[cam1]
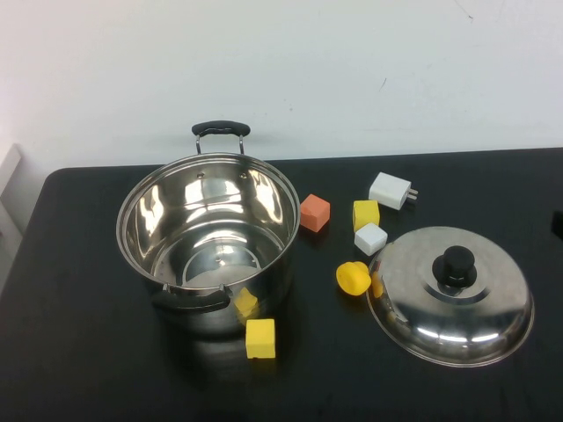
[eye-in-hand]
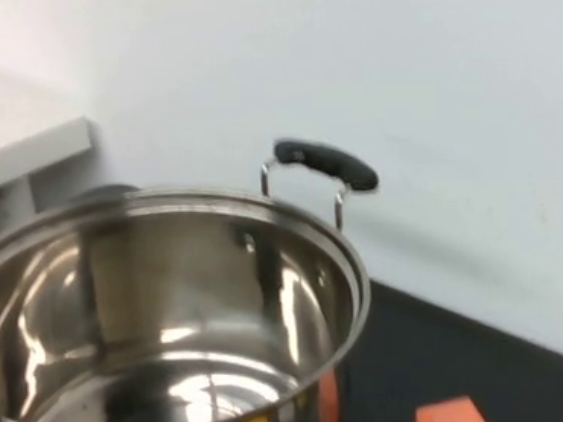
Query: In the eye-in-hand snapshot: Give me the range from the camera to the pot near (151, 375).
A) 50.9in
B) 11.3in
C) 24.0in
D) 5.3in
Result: C
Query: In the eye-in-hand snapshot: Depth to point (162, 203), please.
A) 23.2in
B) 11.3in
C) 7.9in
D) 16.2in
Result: A
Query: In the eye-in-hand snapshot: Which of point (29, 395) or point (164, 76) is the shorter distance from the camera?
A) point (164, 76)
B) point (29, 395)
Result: B
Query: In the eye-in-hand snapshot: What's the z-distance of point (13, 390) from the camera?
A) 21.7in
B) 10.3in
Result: A
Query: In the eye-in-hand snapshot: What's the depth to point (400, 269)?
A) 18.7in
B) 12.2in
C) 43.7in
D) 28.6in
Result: D
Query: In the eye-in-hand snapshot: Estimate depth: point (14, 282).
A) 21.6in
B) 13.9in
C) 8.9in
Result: A
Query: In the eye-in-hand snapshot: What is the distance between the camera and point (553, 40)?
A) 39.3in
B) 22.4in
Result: B
